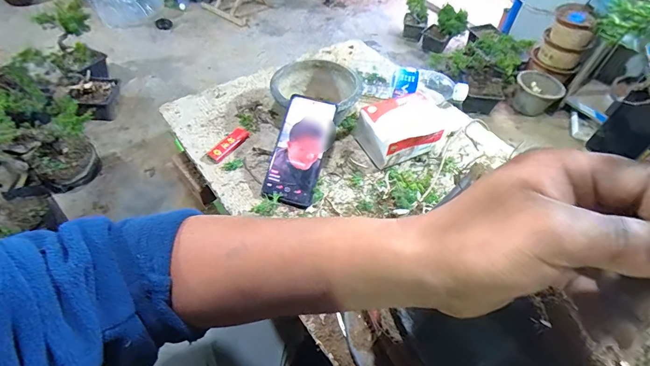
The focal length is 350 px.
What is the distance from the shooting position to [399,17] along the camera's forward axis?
2207 millimetres

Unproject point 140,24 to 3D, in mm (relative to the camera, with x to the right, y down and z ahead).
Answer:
(-1042, -892, 1996)

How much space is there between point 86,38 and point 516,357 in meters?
2.04

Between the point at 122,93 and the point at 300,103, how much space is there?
4.581ft

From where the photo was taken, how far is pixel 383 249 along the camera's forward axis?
191mm

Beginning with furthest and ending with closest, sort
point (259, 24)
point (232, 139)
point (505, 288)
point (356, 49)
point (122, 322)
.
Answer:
point (259, 24) → point (356, 49) → point (232, 139) → point (122, 322) → point (505, 288)

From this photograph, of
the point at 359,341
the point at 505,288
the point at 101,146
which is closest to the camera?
the point at 505,288

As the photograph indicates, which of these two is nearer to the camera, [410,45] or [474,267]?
[474,267]

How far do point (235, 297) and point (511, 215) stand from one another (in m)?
0.18

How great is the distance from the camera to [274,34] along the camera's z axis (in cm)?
189.7

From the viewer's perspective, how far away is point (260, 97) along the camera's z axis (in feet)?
2.20

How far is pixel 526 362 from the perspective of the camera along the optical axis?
0.808 ft

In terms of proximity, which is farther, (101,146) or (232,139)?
(101,146)

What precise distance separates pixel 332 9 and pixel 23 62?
62.01 inches

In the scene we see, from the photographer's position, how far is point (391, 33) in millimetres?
1975

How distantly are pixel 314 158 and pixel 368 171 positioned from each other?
10.3cm

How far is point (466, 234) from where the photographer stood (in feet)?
0.54

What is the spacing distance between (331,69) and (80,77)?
1.38 metres

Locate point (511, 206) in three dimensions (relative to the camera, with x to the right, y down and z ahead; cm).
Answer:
(8.3, 1.1, 15.8)

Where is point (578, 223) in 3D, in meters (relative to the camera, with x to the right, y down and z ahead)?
(0.104, 0.017, 0.146)

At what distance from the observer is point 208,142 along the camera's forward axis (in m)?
0.60

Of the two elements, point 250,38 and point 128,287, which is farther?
point 250,38

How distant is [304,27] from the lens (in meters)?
2.00
